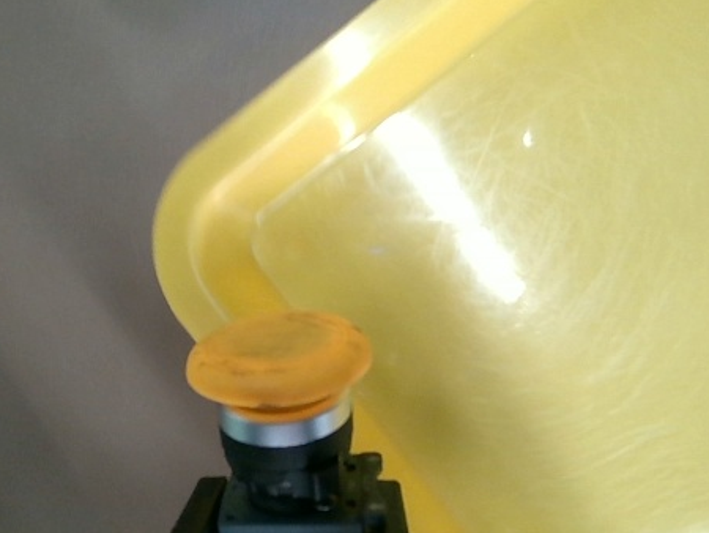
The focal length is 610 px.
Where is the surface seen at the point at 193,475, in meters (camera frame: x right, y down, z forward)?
(-0.059, 0.076, 0.216)

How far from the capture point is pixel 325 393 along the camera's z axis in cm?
12.6

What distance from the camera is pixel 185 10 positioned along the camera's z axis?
0.207m

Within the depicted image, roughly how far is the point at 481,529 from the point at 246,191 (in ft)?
0.469

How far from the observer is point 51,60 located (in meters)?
0.209

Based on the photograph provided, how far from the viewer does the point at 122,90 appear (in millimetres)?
209

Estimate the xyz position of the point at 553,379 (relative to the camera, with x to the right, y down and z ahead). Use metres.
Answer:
(0.068, 0.039, 0.209)

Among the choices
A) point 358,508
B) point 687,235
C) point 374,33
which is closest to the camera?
point 358,508

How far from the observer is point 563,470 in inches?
8.29

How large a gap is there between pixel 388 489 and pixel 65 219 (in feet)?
0.478

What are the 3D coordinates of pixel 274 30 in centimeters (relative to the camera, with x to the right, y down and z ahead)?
(-2.7, -7.8, 20.6)

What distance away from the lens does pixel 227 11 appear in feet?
0.677

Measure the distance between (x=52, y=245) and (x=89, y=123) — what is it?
0.145ft

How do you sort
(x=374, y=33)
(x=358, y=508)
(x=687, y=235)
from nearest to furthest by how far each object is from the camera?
(x=358, y=508) → (x=374, y=33) → (x=687, y=235)

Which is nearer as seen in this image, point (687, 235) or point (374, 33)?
point (374, 33)

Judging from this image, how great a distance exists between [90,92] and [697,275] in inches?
8.44

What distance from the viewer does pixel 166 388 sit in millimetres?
214

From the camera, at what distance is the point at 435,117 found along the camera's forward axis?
0.205 meters

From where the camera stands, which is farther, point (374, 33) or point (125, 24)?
point (125, 24)

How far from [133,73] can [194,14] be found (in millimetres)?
29

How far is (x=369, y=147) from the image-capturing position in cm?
20.7

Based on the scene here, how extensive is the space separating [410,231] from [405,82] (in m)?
0.048

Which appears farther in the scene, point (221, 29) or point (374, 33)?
point (221, 29)
